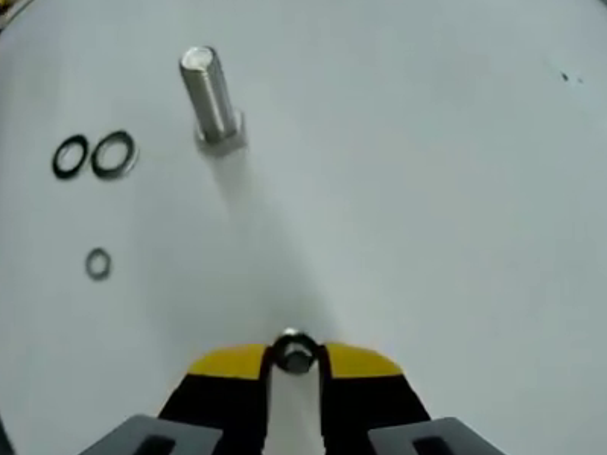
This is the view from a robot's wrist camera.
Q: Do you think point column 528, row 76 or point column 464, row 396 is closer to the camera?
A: point column 464, row 396
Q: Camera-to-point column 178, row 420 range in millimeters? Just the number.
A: 63
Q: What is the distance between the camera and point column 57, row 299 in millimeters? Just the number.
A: 153
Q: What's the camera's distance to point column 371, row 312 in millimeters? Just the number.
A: 163
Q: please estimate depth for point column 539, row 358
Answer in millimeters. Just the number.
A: 157
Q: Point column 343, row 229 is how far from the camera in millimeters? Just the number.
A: 176
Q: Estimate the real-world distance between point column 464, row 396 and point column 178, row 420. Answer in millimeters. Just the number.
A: 158
